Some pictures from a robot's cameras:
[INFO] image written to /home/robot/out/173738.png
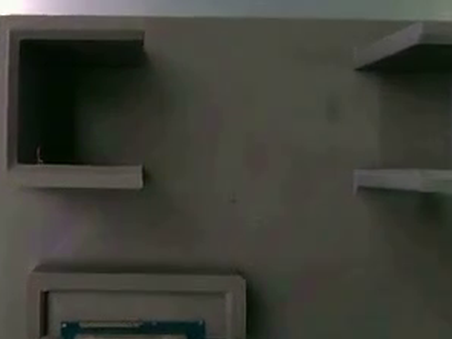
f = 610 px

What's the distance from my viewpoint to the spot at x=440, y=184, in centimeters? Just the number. 14.2
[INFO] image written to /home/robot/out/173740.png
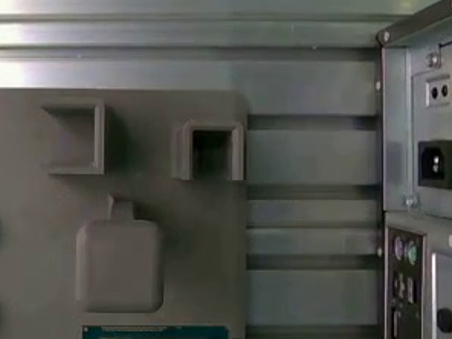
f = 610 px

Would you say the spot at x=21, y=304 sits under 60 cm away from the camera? Yes.
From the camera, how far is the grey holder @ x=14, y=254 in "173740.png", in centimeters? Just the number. 32.6
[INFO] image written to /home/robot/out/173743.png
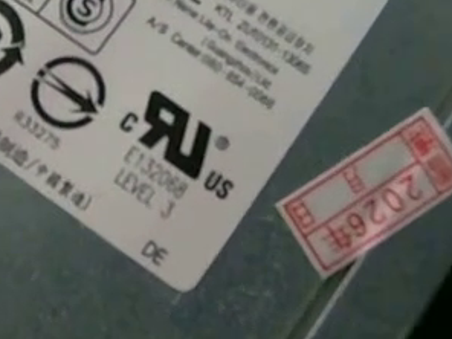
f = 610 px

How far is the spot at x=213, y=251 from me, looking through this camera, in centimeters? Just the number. 4.8
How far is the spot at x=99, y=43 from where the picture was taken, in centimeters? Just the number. 4.7
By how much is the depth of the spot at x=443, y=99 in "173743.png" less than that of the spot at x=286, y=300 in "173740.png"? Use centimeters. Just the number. 30.6
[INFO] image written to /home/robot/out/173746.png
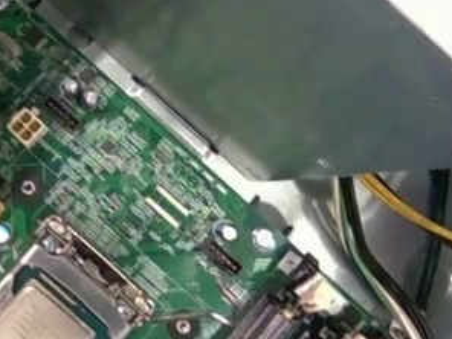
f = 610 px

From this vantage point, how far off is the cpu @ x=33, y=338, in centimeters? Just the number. 20.4
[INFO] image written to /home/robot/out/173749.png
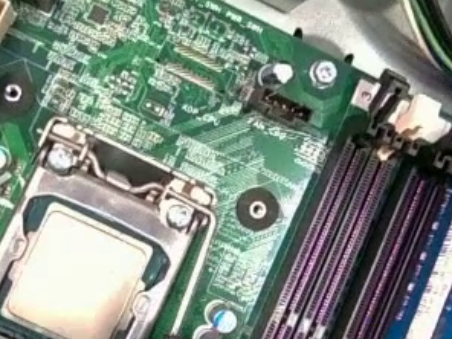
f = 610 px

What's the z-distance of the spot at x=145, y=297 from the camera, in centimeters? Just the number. 16.1
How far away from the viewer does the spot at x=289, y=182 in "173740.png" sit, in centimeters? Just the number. 35.8
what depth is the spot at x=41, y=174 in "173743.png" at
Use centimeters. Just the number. 4.6
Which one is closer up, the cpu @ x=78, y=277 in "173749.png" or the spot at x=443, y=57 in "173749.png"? cpu @ x=78, y=277 in "173749.png"
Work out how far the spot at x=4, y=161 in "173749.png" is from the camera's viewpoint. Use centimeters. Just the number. 15.0
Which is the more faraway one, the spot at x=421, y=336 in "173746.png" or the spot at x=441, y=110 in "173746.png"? spot at x=421, y=336 in "173746.png"
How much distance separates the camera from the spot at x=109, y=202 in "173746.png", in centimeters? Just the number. 21.9
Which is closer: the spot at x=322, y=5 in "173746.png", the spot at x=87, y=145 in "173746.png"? spot at x=322, y=5 in "173746.png"
